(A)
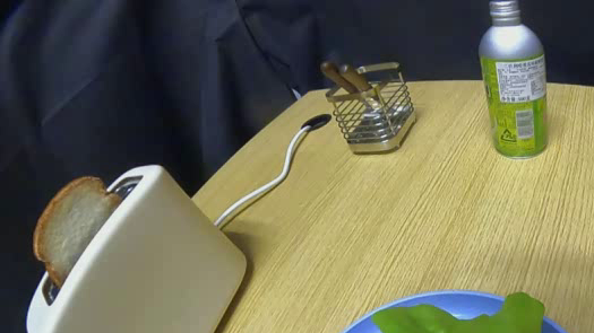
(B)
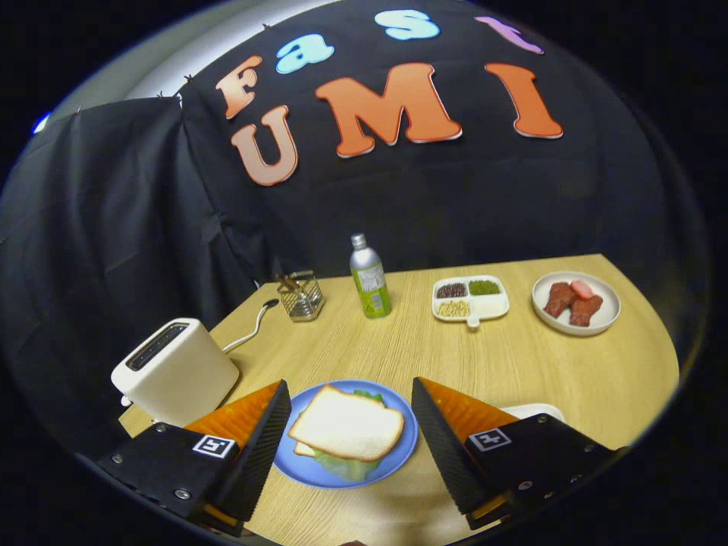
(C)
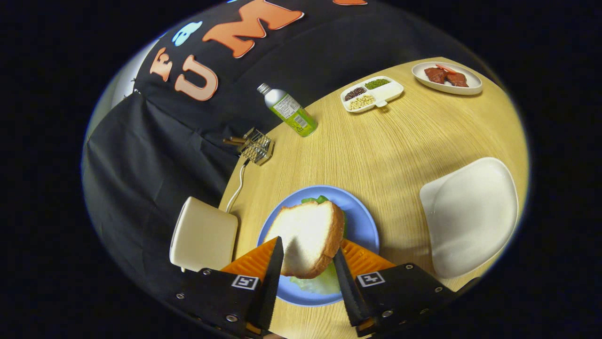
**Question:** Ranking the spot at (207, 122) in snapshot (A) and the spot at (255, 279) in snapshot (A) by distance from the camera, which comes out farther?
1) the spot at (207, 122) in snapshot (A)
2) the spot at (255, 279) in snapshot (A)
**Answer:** 1

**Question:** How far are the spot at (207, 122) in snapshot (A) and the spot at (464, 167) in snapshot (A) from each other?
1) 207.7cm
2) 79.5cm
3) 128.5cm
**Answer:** 2

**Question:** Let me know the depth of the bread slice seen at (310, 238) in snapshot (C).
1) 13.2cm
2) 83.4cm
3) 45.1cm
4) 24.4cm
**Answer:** 1

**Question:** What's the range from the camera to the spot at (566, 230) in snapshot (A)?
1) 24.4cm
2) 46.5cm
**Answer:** 1

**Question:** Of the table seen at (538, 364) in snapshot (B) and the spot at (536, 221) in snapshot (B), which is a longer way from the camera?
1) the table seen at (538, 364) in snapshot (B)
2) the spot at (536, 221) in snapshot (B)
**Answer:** 2

